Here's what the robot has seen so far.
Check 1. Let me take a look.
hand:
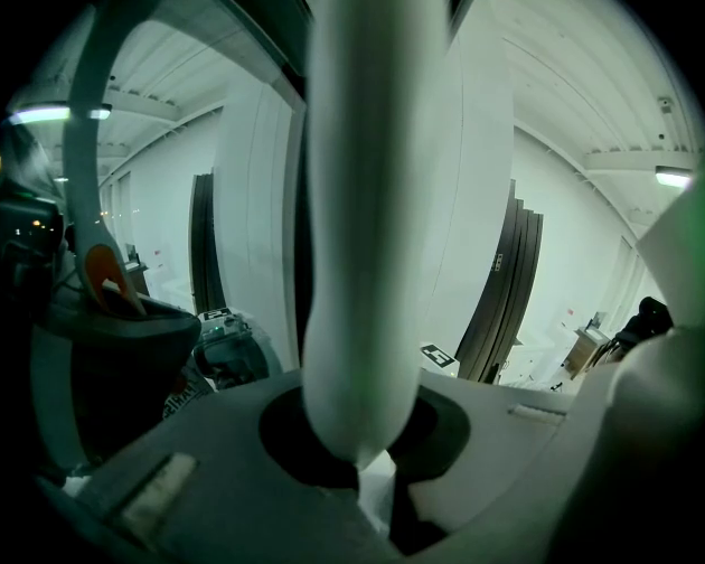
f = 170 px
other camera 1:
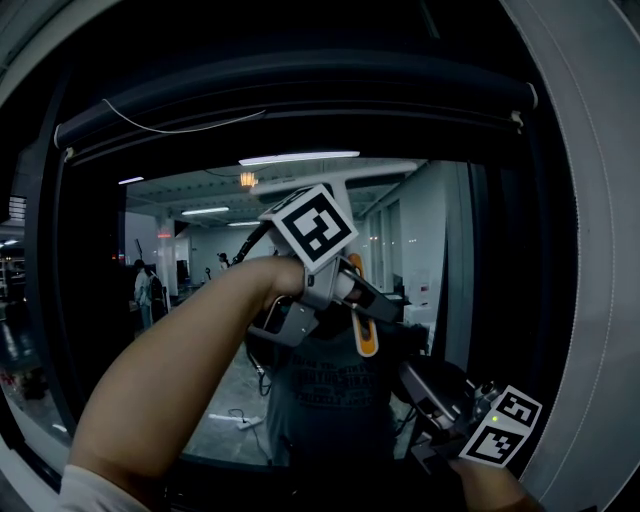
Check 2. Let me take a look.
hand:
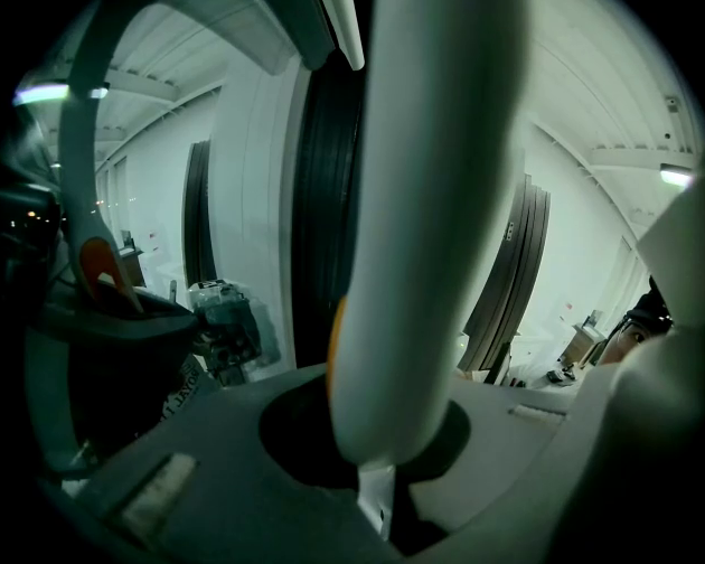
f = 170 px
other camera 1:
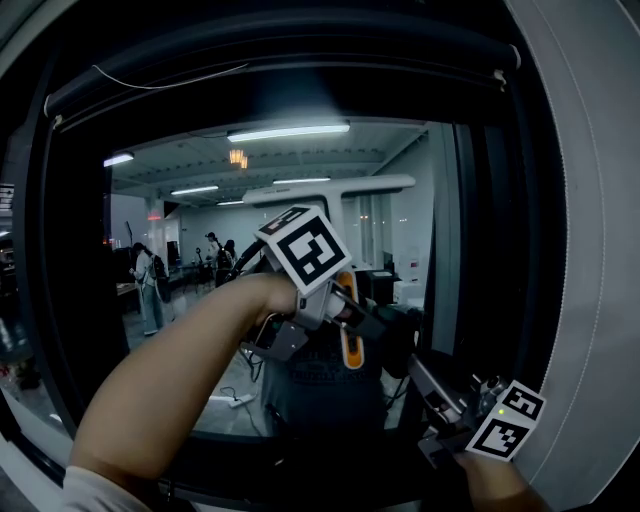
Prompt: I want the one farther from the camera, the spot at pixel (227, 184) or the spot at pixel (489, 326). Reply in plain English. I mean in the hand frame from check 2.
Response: My answer is the spot at pixel (489, 326).

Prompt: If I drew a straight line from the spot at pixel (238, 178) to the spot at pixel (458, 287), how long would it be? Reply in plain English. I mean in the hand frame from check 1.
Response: Just about 56.4 cm.

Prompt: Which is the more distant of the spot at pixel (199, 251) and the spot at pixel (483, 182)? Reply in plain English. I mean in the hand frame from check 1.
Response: The spot at pixel (199, 251) is farther.

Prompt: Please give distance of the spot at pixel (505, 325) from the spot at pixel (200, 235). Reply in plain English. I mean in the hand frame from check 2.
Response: About 142.2 cm, straight-line.

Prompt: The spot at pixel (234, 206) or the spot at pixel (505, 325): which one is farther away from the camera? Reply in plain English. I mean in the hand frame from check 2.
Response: That's the spot at pixel (505, 325).

